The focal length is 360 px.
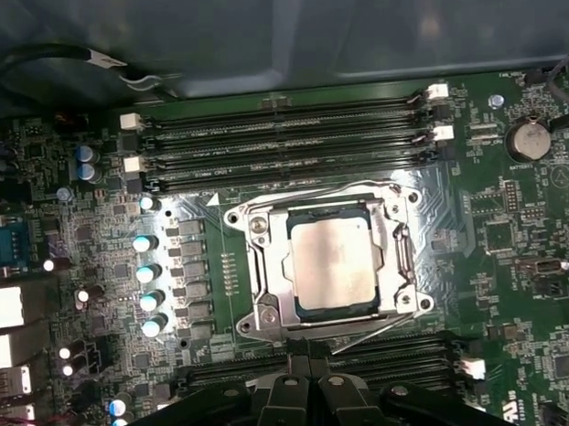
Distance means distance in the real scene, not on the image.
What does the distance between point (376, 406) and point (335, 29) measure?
0.132 meters

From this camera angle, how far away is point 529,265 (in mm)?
187

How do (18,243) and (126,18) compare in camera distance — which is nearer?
(126,18)

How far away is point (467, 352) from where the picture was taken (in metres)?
0.175

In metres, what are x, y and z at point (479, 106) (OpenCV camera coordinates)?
(0.107, -0.058, 0.196)

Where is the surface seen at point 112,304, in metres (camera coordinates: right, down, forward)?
(-0.088, 0.047, 0.183)

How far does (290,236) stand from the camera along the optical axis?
0.598 feet

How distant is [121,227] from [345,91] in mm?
136

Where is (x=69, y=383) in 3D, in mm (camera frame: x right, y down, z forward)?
(-109, 86, 180)

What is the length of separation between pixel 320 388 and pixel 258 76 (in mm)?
143

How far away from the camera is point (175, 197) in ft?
0.611

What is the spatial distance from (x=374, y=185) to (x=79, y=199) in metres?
0.152

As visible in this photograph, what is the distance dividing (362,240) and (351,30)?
9.6cm

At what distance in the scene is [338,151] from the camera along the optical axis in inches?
7.46

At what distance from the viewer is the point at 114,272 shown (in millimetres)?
183

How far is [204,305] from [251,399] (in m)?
0.077

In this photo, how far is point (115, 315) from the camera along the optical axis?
0.601ft

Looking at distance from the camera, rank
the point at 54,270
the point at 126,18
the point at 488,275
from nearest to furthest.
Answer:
1. the point at 126,18
2. the point at 54,270
3. the point at 488,275

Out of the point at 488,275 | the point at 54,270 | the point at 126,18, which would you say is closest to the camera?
the point at 126,18

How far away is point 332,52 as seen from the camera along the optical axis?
160 millimetres

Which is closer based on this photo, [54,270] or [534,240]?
[54,270]

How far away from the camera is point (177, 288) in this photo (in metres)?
0.184

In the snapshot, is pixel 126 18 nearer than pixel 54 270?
Yes
